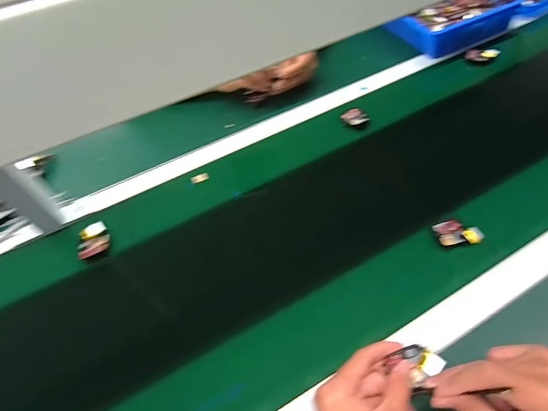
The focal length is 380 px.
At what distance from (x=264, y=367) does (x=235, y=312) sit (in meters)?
0.179

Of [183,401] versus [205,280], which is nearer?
[183,401]

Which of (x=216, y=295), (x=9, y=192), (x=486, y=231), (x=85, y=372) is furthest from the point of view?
(x=85, y=372)

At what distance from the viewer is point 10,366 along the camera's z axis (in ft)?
2.178

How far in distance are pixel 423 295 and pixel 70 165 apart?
65.2 cm

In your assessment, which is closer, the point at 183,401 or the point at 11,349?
the point at 183,401

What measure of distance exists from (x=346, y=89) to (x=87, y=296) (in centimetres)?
62.5

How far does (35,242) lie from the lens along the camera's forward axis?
63.7 centimetres

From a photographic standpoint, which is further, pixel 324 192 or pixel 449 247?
pixel 324 192

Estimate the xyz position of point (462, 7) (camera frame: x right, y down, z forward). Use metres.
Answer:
(0.410, -0.430, 0.752)

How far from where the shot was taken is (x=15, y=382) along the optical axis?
26.04 inches

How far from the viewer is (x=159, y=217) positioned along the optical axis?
63.8cm

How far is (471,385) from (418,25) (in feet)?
2.167

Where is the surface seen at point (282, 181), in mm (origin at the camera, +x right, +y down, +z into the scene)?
(20, -44, 672)

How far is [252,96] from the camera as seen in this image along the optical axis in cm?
74.2

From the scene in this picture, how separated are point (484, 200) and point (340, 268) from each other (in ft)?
0.886

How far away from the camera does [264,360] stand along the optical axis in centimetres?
49.6

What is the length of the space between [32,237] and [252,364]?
1.293 feet

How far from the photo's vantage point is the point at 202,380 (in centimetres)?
49.1

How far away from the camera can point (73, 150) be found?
0.761 m

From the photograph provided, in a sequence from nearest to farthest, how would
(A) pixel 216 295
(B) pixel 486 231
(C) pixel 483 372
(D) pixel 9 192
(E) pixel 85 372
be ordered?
(C) pixel 483 372
(B) pixel 486 231
(D) pixel 9 192
(A) pixel 216 295
(E) pixel 85 372

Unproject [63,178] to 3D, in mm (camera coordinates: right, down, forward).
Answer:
(-370, -53, 760)

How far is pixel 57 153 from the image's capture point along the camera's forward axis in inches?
29.73
